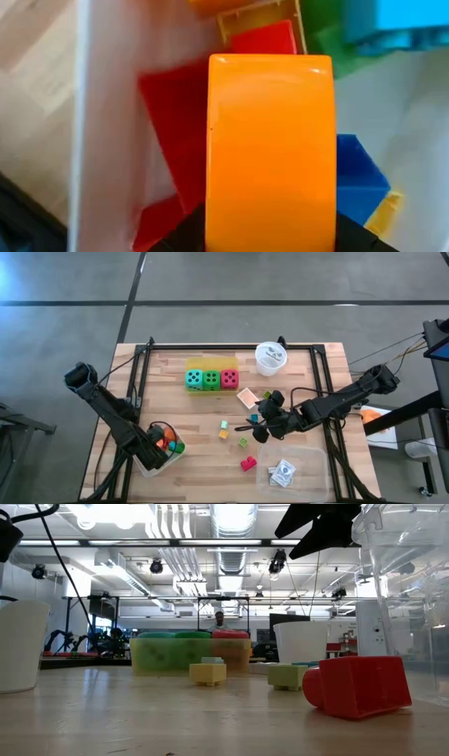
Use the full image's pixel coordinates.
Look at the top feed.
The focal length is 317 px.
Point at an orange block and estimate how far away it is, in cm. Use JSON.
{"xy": [270, 146], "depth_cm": 7.2}
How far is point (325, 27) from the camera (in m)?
0.11
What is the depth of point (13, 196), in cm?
16.4
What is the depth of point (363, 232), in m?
0.08
